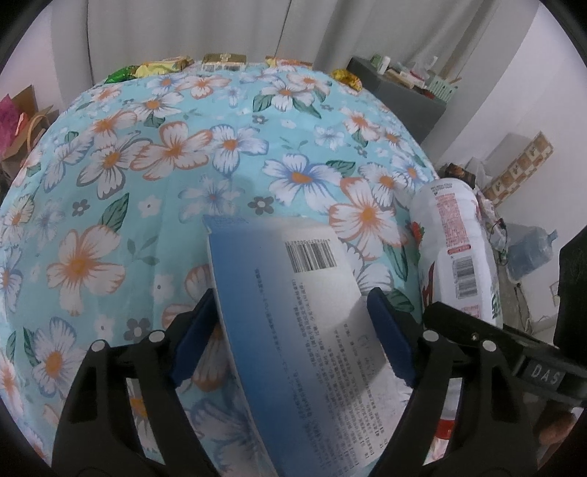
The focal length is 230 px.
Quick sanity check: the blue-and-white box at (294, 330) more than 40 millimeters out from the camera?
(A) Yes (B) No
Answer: (A) Yes
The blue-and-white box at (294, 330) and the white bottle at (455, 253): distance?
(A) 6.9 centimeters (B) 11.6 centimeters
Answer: (B) 11.6 centimeters
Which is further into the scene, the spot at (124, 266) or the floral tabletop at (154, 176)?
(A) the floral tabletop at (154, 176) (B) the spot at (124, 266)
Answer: (A) the floral tabletop at (154, 176)
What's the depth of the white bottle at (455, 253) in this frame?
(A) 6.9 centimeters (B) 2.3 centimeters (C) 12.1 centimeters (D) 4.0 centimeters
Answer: (C) 12.1 centimeters
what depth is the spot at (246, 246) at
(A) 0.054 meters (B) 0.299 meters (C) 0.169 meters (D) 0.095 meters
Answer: (D) 0.095 meters
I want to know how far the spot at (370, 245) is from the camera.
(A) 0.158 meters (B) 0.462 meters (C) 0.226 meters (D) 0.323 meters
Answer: (A) 0.158 meters
